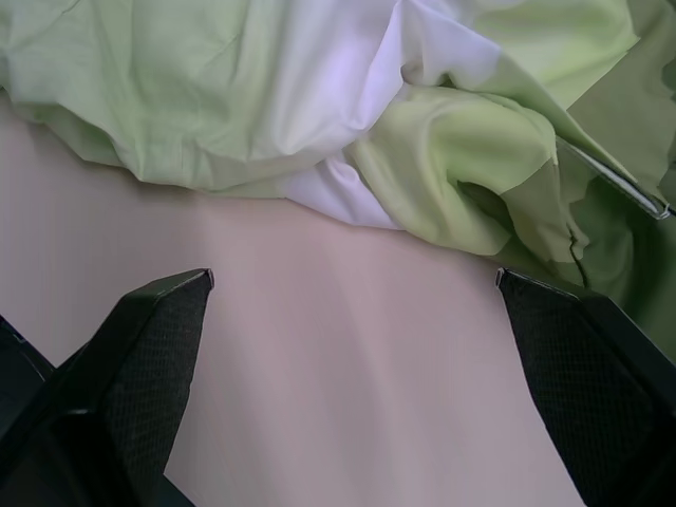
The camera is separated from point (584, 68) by 218 mm.
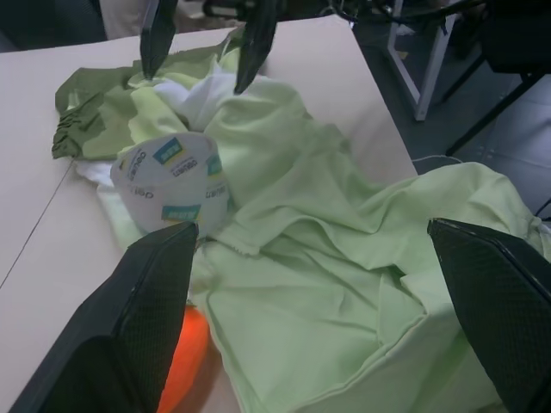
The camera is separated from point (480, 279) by 78 mm.
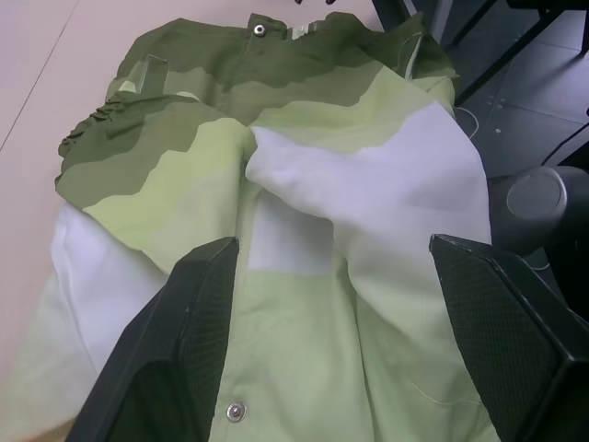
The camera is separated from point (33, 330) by 224 mm.
